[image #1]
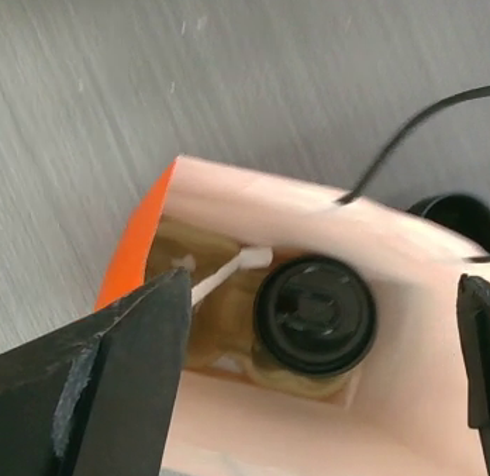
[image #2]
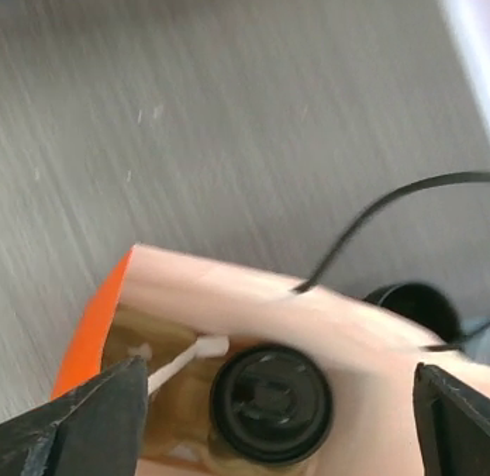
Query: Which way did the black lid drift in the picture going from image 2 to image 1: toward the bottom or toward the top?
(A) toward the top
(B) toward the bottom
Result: A
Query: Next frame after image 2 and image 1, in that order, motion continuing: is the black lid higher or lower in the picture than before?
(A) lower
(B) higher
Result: B
